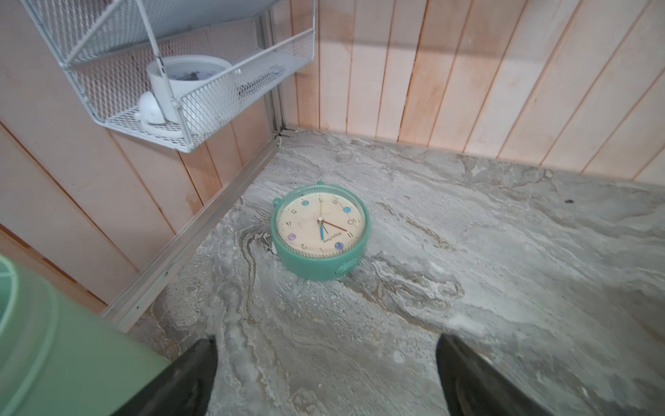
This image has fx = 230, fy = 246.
With 88 mm more along my pointing direction, would I still be short of the green clock located at column 319, row 221?
A: No
B: Yes
B: Yes
Lateral shift needed to align the end effector with the green clock located at column 319, row 221?
8 mm left
